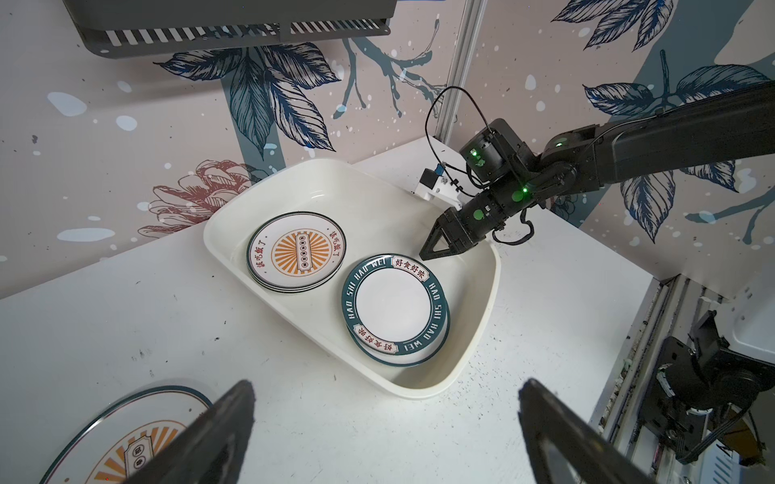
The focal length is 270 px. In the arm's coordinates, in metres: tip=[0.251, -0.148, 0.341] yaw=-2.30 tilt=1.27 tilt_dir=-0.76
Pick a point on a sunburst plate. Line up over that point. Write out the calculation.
Sunburst plate: at (117, 435)
Going straight down, the gripper lands: below the picture
Offset right in the picture ≈ -0.297 m
Offset up in the picture ≈ 0.054 m
Picture right, in the arm's axes = (cos(yaw), sin(yaw)) = (cos(-2.30), sin(-2.30)) = (-0.666, -0.746)
Picture up, in the arm's axes = (-sin(yaw), cos(yaw)) = (0.746, -0.666)
Move = offset right · picture right + offset up · picture up = -0.297 · (-0.666, -0.746) + 0.054 · (0.746, -0.666) = (0.238, 0.186) m
Goal = tip + move = (0.251, -0.148) + (0.238, 0.186) = (0.489, 0.038) m
Length of the move = √(0.238² + 0.186²) = 0.302 m
Lined up before moving (within 0.02 m)? 0.302 ≥ 0.02, so no
